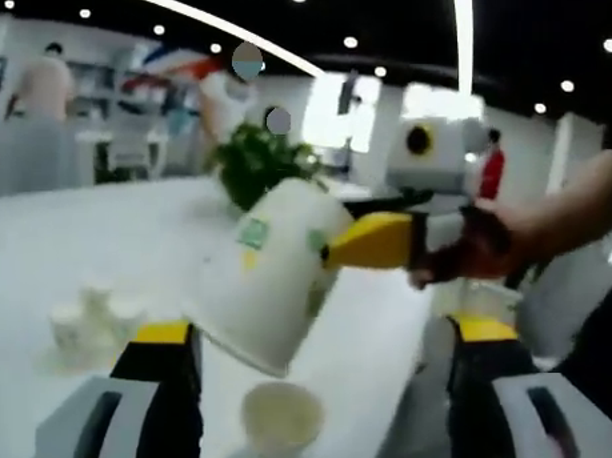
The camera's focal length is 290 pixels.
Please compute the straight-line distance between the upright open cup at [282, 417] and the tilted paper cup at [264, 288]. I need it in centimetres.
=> 17.7
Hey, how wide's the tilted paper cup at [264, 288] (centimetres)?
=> 5.0
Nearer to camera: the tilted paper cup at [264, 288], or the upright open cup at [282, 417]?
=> tilted paper cup
